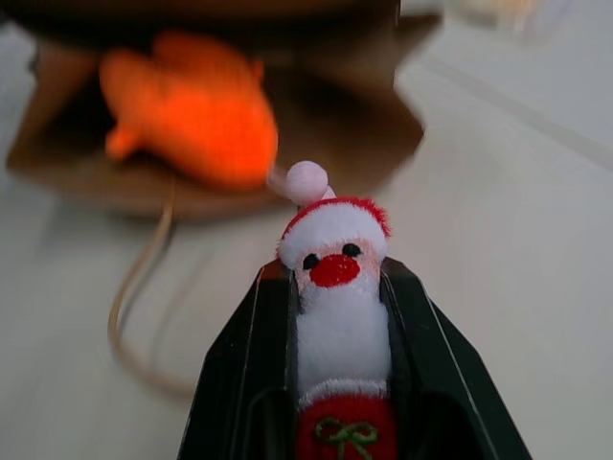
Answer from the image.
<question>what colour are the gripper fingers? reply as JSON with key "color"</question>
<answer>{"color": "black"}</answer>
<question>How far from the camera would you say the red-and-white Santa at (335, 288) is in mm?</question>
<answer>It's 76 mm away.</answer>
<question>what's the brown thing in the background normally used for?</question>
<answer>carrying items</answer>
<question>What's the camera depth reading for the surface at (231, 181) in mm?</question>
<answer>Looks like 180 mm.</answer>
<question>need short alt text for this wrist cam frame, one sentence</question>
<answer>A gripper holds a small plush Santa in front of a blurry brown bag with an orange object in it.</answer>
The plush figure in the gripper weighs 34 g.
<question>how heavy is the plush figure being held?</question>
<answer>34 g</answer>
